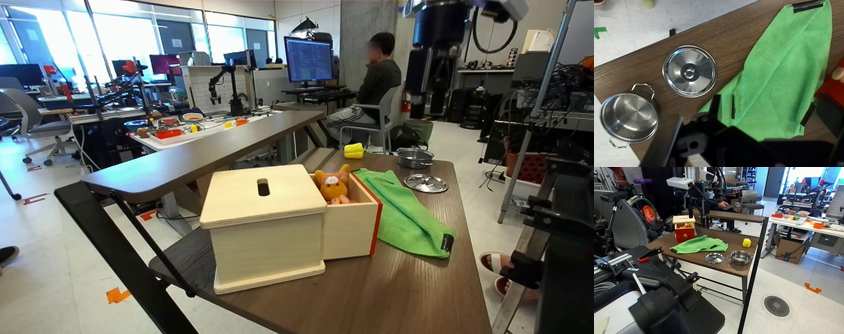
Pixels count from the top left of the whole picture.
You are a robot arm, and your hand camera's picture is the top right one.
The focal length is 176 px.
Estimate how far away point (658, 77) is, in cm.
33.4
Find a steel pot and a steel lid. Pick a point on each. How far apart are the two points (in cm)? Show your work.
Steel pot: pixel (630, 117), depth ≈ 35.3 cm
Steel lid: pixel (689, 71), depth ≈ 33.1 cm
Offset across the image ≈ 15.4 cm
Depth offset = 35.3 - 33.1 = 2.2 cm
Straight-line distance = √(offset across the image² + depth offset²) = √(15.4² + 2.2²) = 15.6 cm
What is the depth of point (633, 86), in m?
0.33
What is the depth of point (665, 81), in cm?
33.7
